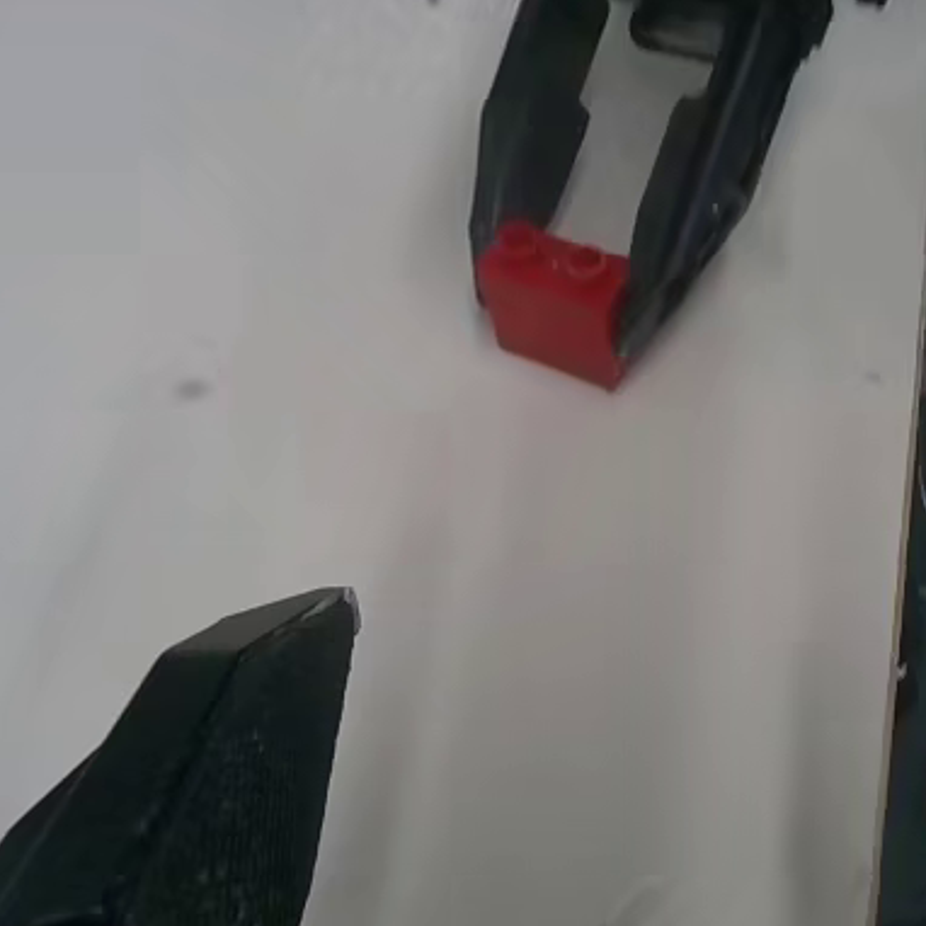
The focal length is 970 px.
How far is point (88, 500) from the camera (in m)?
0.216
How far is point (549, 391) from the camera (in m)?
0.228
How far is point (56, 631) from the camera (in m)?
0.203
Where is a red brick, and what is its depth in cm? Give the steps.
Position in the image: (553, 301)
Endpoints: (475, 275), (618, 323)
Apparent size = sqrt((618 - 475)^2 + (323 - 275)^2) = 151 px
Real size ≈ 3.5 cm
Distance = focal length * real size / apparent size = 970 * 3.5 / 151 = 22.5 cm
